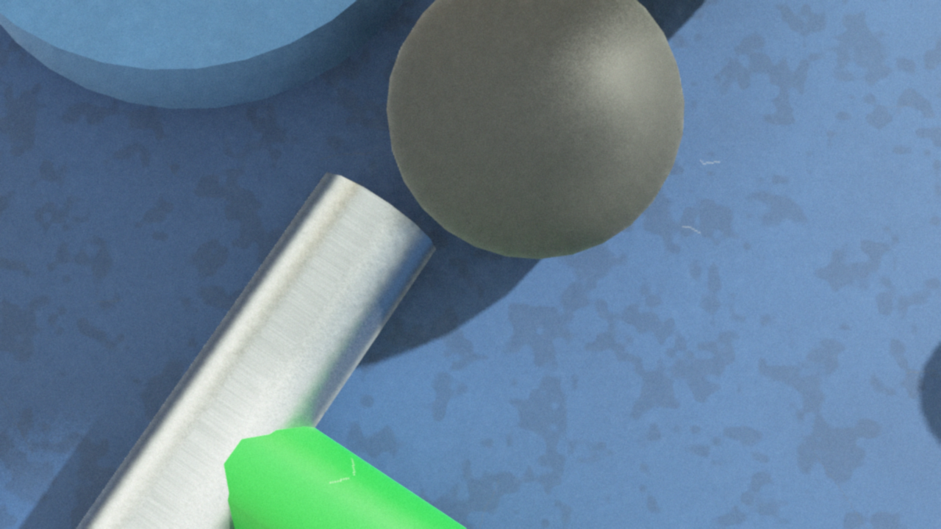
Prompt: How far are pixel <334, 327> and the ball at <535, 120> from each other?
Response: 2.2 in

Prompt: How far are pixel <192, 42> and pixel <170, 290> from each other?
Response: 2.0 in

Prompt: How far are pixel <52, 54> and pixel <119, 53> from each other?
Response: 0.7 in

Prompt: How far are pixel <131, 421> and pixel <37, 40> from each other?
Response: 3.1 in

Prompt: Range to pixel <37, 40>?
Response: 11.9 in

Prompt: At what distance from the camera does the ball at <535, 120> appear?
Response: 10.3 in

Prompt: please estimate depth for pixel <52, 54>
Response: 12.0 in

